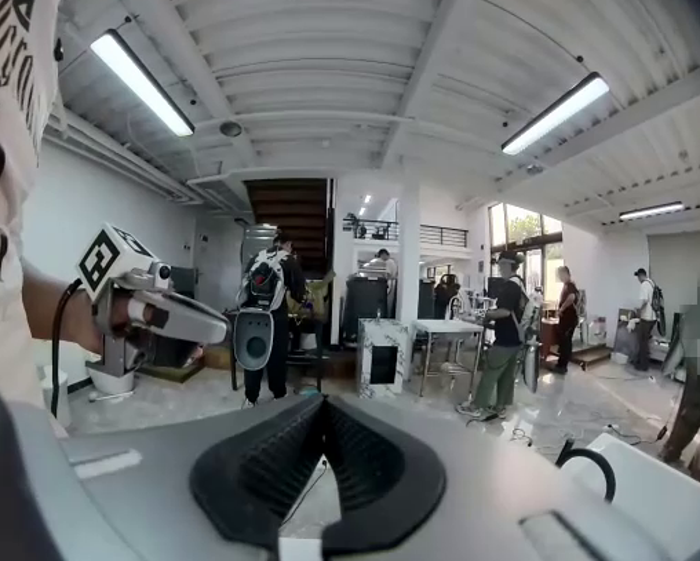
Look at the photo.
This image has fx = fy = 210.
Taking depth into account, what's the distance between the surface at (226, 390) and the surface at (429, 182)?
3.65 meters

Taking depth into account, what's the distance between the surface at (509, 350) and the surface at (433, 112)?
2.37 meters

Taking depth into account, what's the distance between the surface at (185, 215) and the surface at (485, 142)?
4.70 meters

